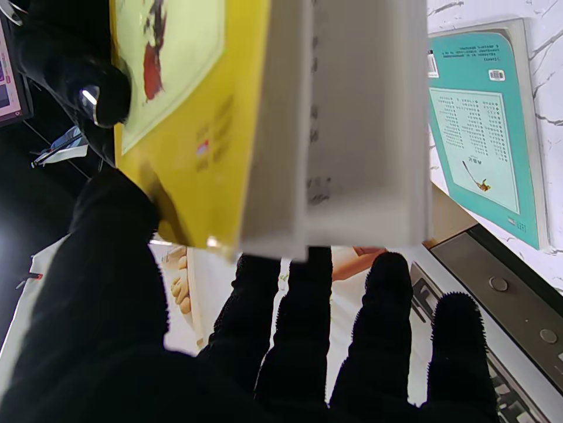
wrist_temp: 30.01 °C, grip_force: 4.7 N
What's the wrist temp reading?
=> 30.01 °C
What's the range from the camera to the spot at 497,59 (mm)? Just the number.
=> 236
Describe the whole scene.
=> A yellow book with white page edges is held near the camera by a black hand with ribbed fingers. On the right, a teal book with a pale text panel lies on a white surface with grey veining. Below and behind are a dark panel with round knobs, a printed picture and a dark area on the left.
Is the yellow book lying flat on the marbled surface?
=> No, it's being held up.
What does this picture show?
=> Black gloved-looking fingers holding a yellow-covered book up close to the camera, with another book lying on a white marbled surface behind.
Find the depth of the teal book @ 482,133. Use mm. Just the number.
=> 298
